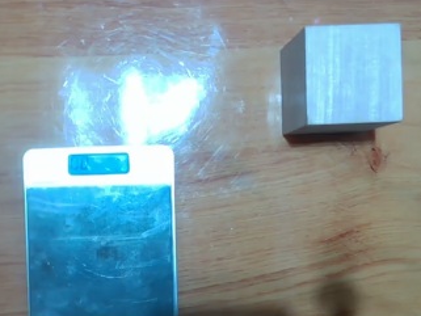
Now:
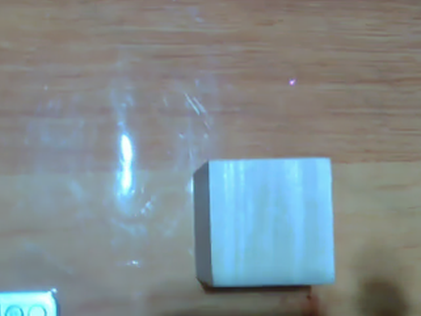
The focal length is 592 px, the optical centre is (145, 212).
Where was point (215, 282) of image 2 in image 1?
[309, 122]
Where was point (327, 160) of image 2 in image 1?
[398, 26]
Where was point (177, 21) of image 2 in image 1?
out of view
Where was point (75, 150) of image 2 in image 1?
[184, 32]
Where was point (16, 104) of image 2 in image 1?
out of view
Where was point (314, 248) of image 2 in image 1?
[386, 94]
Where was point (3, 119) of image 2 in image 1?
[126, 9]
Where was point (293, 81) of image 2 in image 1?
out of view
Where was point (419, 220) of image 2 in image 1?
out of view
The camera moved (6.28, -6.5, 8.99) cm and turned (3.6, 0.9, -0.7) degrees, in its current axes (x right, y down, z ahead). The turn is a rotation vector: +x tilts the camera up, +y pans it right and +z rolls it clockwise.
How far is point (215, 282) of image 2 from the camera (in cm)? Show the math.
In image 1: (309, 122)
Lens distortion: small
Without the rotation = (309, 122) rotated by (-3.6, -0.9, 0.7) degrees = (299, 162)
Disparity in y = 162 - 282 = -120 px
Pixels from centre = 162 - 212 = -50 px
Depth = (focal length · move down - pixels from centre · move ahead) / disparity = (592 · (-6.5) - (-50) · 8.99) / (-120) = (-3848 - (-449.5)) / (-120) = -3398.5 / (-120) = 28.3 cm
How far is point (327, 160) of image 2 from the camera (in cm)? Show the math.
In image 1: (398, 26)
Lens distortion: small
Without the rotation = (398, 26) rotated by (-3.6, -0.9, 0.7) degrees = (385, 70)
Disparity in y = 70 - 160 = -90 px
Pixels from centre = 70 - 212 = -142 px
Depth = (focal length · move down - pixels from centre · move ahead) / disparity = (592 · (-6.5) - (-142) · 8.99) / (-90) = (-3848 - (-1276.58)) / (-90) = -2571.42 / (-90) = 28.6 cm
